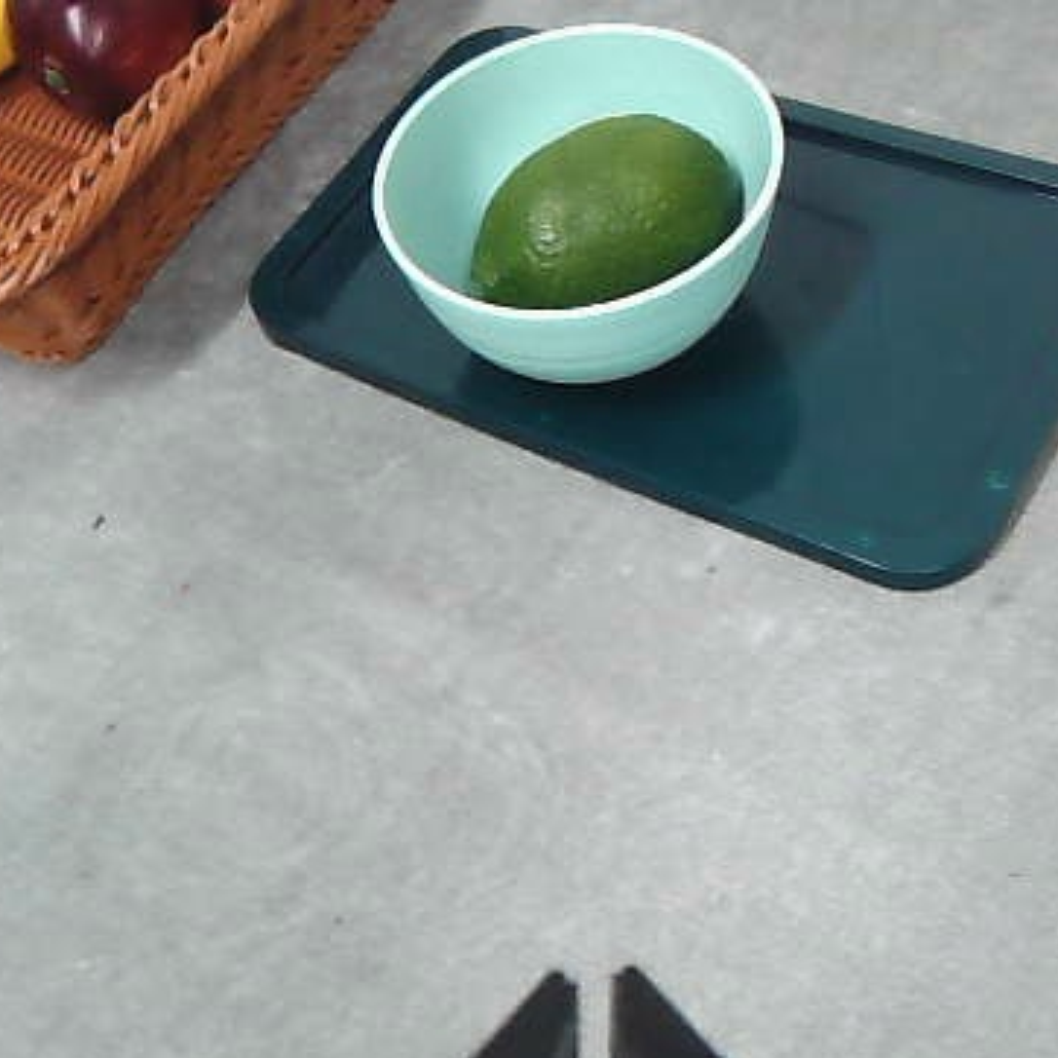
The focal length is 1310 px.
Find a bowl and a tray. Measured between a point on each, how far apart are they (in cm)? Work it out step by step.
Bowl: pixel (428, 258), depth: about 40.4 cm
Tray: pixel (945, 381), depth: about 39.5 cm
Gap in the image plane: about 16.1 cm
Depth gap = 40.4 - 39.5 = 0.9 cm
Distance = sqrt(gap in the image plane^2 + depth gap^2) = sqrt(16.1^2 + 0.9^2) = 16.1 cm
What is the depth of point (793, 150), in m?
0.45
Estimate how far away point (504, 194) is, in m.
0.40
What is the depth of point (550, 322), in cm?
36.0
